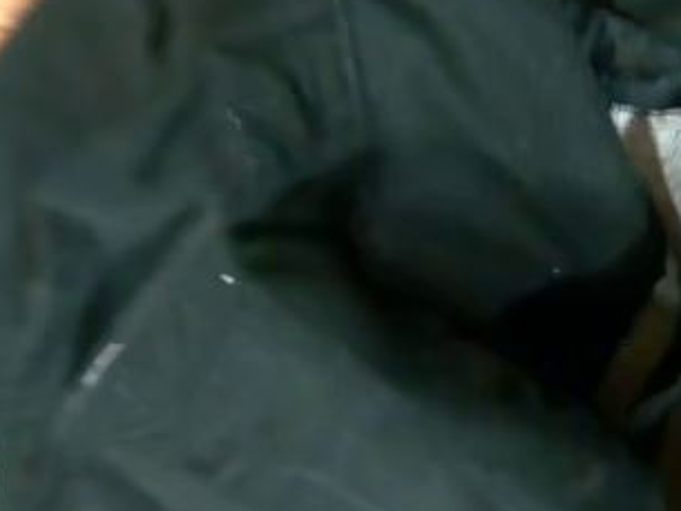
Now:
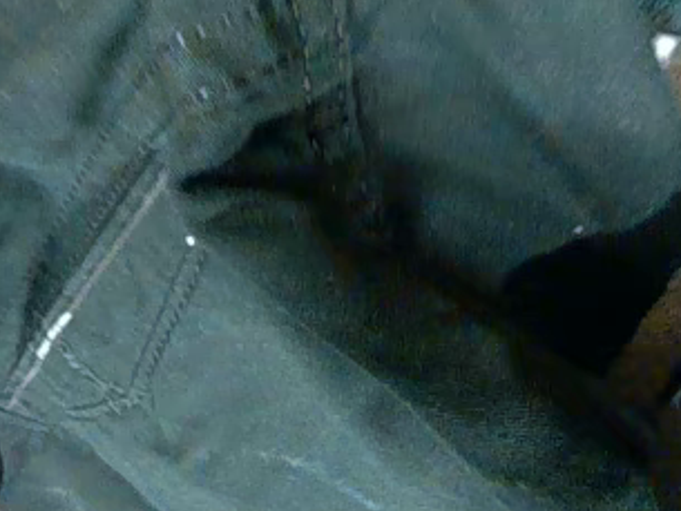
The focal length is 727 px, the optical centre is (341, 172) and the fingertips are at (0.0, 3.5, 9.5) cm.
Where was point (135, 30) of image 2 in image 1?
[195, 111]
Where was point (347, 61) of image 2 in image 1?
[362, 135]
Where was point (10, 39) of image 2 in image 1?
[82, 112]
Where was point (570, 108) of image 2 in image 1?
[543, 170]
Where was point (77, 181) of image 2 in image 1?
[135, 232]
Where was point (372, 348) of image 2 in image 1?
[384, 368]
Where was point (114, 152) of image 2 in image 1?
[171, 209]
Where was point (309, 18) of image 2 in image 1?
[332, 103]
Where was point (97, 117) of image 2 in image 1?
[157, 179]
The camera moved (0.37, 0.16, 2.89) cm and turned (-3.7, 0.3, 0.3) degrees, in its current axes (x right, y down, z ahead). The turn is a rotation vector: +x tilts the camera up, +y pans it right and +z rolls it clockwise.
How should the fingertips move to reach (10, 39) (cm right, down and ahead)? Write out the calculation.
Same point in image 1: (82, 112)
Lens distortion: small
With the camera's turn undone = (82, 112) rotated by (3.7, -0.3, -0.3) degrees = (75, 66)
Shift in x = 75 − 10 = 65 px
Pixels from centre = 75 − 341 = -266 px
Depth = (focal length × move right − pixels from centre × move ahead) ÷ shift = (727 × 0.37 − (-266) × 2.89) ÷ 65 = (268.99 − (-768.74)) ÷ 65 = 1037.73 ÷ 65 = 16.0 cm
Right of the camera = (x − centre x) × depth ÷ focal length = (10 − 341) × 16.0 ÷ 727 = -7.3 cm
Down from the camera = (y − centre y) × depth ÷ focal length = (39 − 172) × 16.0 ÷ 727 = -2.9 cm
Offset = (right, down, depth) − fingertips = (-7.3, -2.9, 16.0) − (0.0, 3.5, 9.5) = (-7.3, -6.4, 6.5) cm
Between the fingers? no
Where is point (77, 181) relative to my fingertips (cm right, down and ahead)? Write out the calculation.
Same point in image 1: (135, 232)
Lens distortion: small
With the camera's turn undone = (135, 232) rotated by (3.7, -0.3, -0.3) degrees = (132, 186)
Shift in x = 132 − 77 = 55 px
Pixels from centre = 132 − 341 = -209 px
Depth = (focal length × move right − pixels from centre × move ahead) ÷ shift = (727 × 0.37 − (-209) × 2.89) ÷ 55 = (268.99 − (-604.01)) ÷ 55 = 873 ÷ 55 = 15.9 cm
Right of the camera = (x − centre x) × depth ÷ focal length = (77 − 341) × 15.9 ÷ 727 = -5.8 cm
Down from the camera = (y − centre y) × depth ÷ focal length = (181 − 172) × 15.9 ÷ 727 = 0.2 cm
Offset = (right, down, depth) − fingertips = (-5.8, 0.2, 15.9) − (0.0, 3.5, 9.5) = (-5.8, -3.3, 6.4) cm
Between the fingers? no
